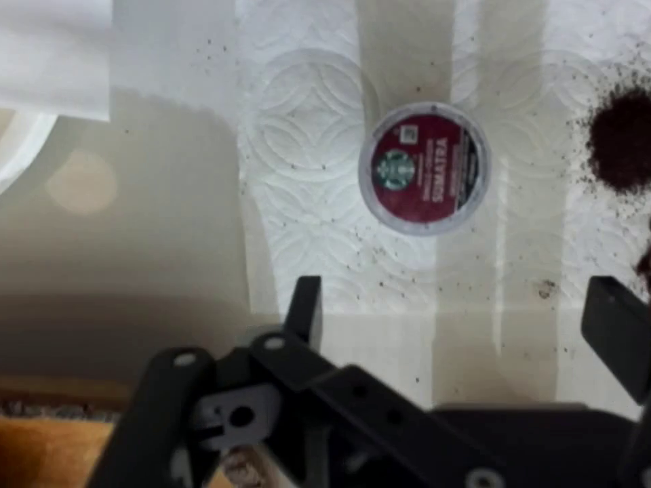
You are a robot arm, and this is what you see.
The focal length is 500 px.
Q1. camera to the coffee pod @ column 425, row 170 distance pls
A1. Approximately 7.1 in

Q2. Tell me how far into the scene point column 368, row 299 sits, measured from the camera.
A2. Approximately 9.5 in

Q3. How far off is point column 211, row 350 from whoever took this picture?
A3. Approximately 9.8 in

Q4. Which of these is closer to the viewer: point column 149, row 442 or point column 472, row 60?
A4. Point column 149, row 442

